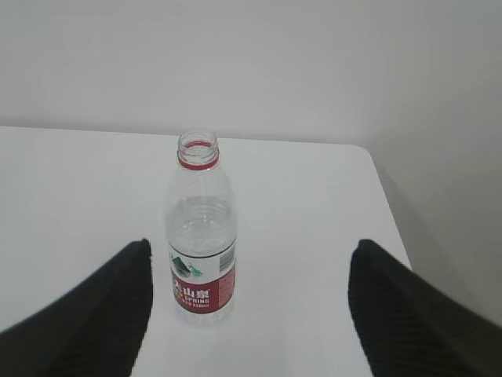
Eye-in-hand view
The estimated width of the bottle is 6.0 centimeters.
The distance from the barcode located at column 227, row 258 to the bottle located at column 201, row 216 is 5.7 centimeters.
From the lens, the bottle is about 30.9 centimeters away.
